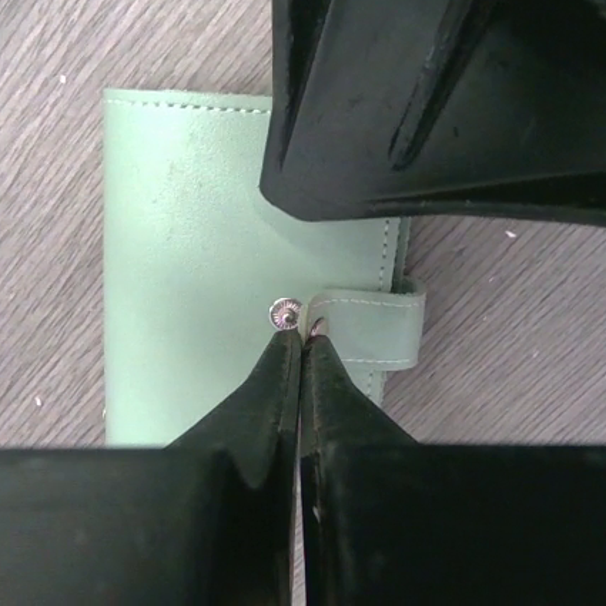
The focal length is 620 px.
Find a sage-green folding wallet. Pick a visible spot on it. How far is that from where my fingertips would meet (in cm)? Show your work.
Where the fingertips would meet: pixel (298, 346), depth ≈ 14.9 cm
Sage-green folding wallet: pixel (210, 255), depth ≈ 14.9 cm
Forward = object depth - fingertip depth = 14.9 - 14.9 = 0.0 cm
Right of the fingertips ≈ -2.1 cm
Down from the fingertips ≈ -2.2 cm
Straight-line distance = sqrt(forward^2 + right^2 + down^2) = sqrt(0.0^2 + (-2.1)^2 + (-2.2)^2) = 3.0 cm
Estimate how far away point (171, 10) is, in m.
0.152
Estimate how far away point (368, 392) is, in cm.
16.4
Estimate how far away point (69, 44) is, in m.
0.154
